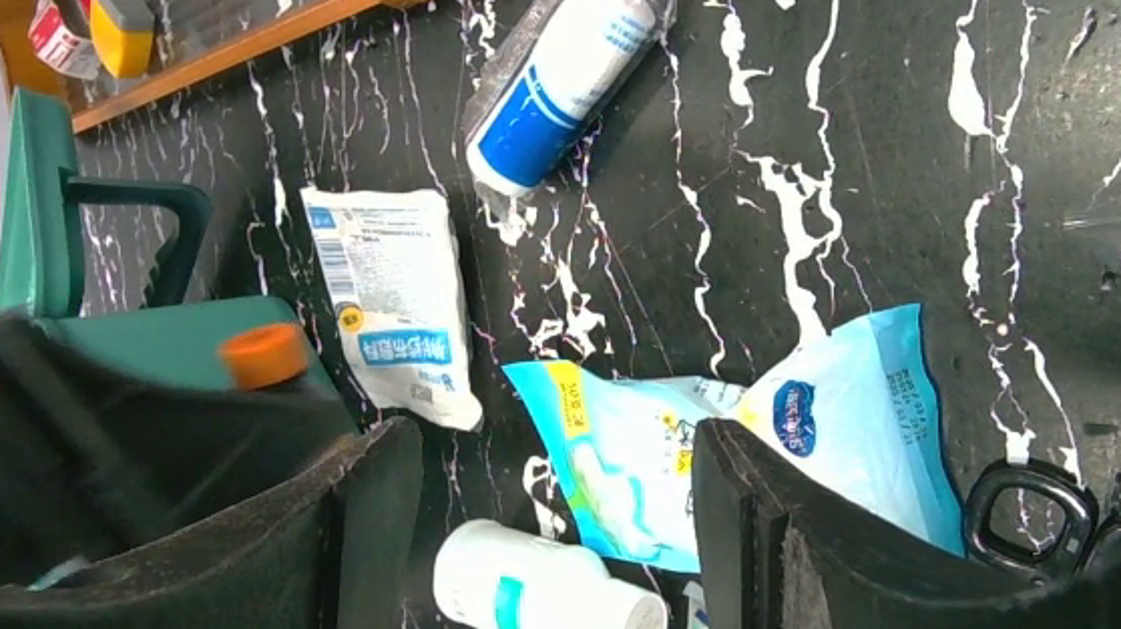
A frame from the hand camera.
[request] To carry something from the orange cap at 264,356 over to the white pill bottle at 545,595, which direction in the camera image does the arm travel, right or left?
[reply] right
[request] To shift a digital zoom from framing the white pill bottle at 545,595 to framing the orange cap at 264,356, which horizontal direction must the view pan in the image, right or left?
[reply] left
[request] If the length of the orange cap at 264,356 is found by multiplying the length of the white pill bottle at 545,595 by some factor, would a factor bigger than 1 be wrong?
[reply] yes
